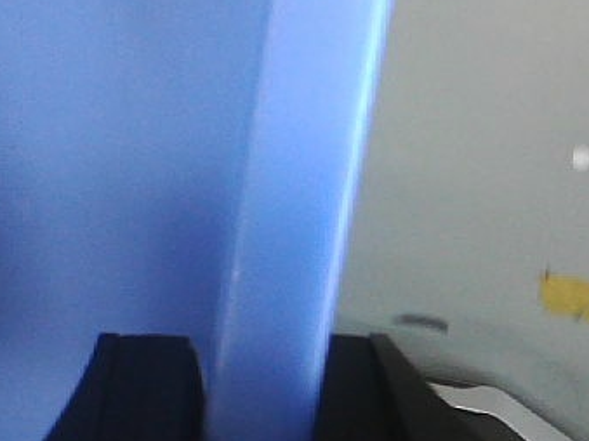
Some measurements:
### What's the distance to the point near (297, 219) from the camera position? (in m) Round it. Reply in plain English.
It's roughly 0.10 m from the lens.

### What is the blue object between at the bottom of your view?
Two dark gripper fingers

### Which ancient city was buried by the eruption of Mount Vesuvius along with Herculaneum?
Pompeii

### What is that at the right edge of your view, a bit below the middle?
It is a small yellow patch against the grey surface.

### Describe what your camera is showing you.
A large, blurry blue object fills the left and middle of the view above two dark gripper fingers, with a grey surface on the right that has a small yellow patch and a white spot.

